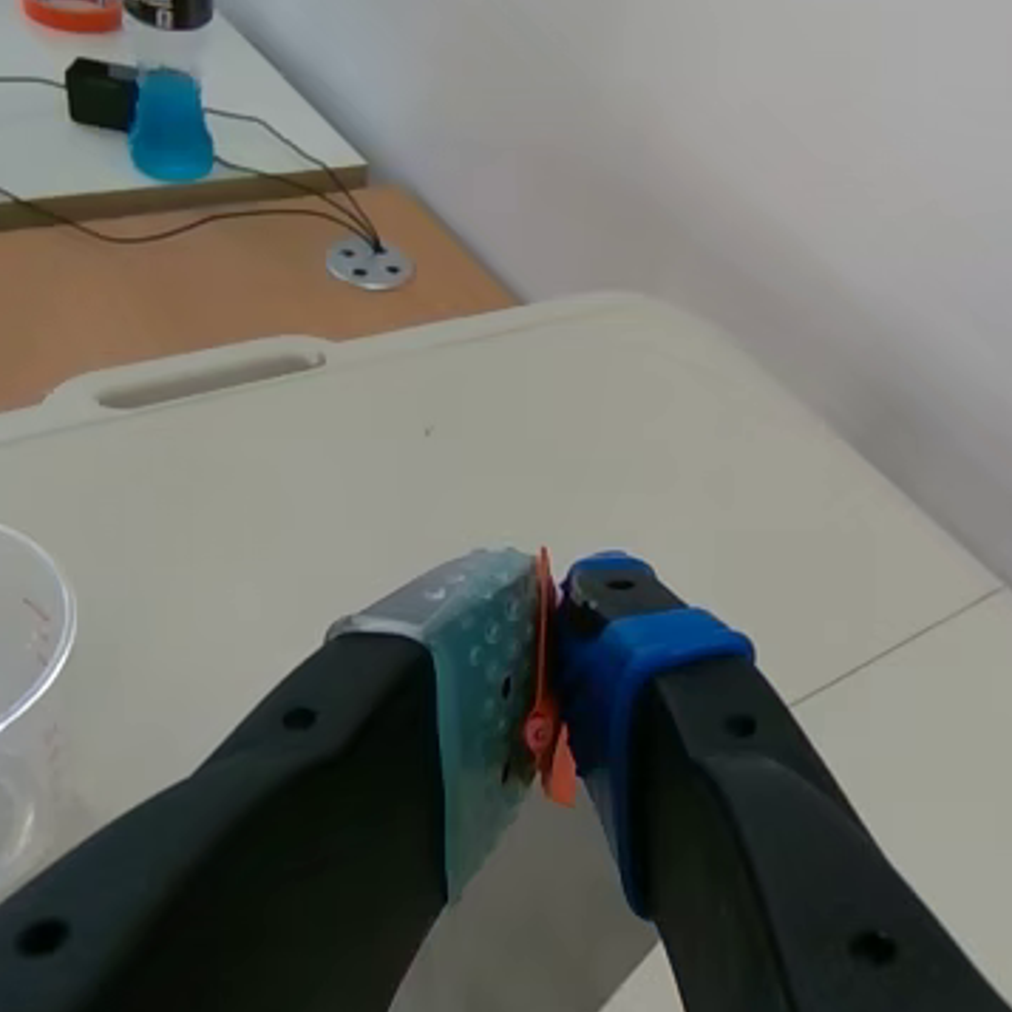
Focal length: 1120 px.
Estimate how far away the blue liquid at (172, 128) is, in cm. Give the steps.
Actual size ≈ 8.9 cm
Endpoints: (172, 72), (172, 182)
Apparent size = 182 - 72 = 110 px
Distance = focal length · actual size / apparent size = 1120 · 8.9 / 110 = 90.6 cm
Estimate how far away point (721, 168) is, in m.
0.76
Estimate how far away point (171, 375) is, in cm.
49.5
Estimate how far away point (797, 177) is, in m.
0.72
